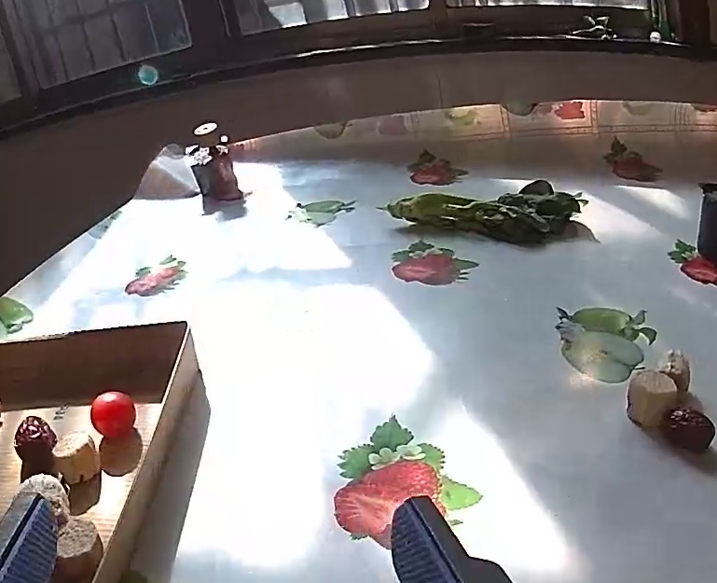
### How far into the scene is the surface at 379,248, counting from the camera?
21 in

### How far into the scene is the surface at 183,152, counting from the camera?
33 in

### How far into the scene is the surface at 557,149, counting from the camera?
28 in

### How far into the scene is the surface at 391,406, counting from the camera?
13 in

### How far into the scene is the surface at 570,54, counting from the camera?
49 in

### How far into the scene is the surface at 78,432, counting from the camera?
12 in

